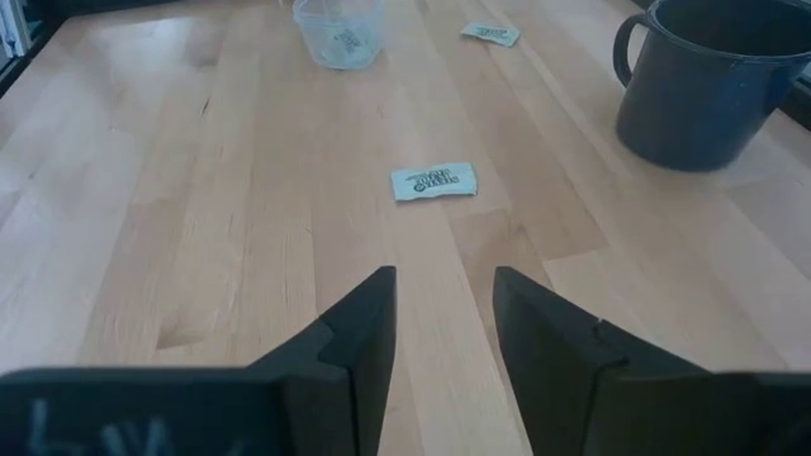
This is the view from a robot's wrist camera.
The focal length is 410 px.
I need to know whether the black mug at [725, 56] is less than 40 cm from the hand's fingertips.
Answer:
Yes.
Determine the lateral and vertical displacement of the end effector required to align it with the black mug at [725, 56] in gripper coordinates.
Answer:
17.2 cm right, 6.6 cm up.
